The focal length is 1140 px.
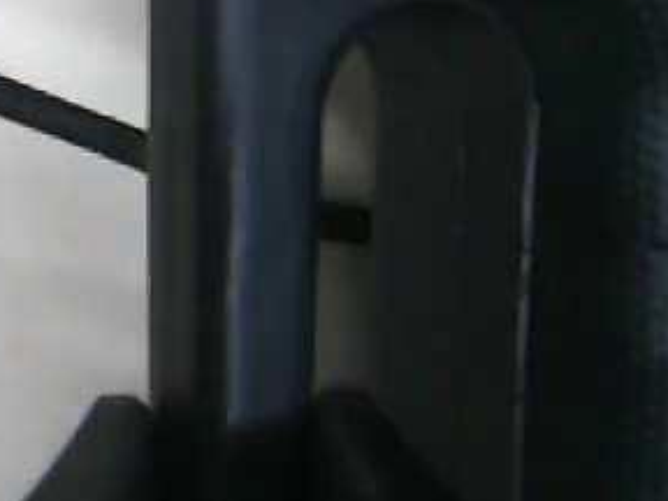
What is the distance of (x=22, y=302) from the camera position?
0.21m

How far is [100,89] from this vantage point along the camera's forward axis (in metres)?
0.21

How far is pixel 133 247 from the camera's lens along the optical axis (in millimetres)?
210

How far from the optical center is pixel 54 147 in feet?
0.68

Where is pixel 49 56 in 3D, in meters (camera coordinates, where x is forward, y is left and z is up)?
(0.204, 0.052, 0.036)

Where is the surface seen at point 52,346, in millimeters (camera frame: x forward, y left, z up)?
(208, 52, -18)

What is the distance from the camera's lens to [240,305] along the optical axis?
0.11 metres

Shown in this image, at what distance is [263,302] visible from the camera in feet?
0.35

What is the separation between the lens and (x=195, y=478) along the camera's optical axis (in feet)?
0.34

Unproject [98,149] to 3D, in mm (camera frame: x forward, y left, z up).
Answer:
(208, 43, 19)

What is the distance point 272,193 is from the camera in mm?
107

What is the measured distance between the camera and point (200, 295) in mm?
106
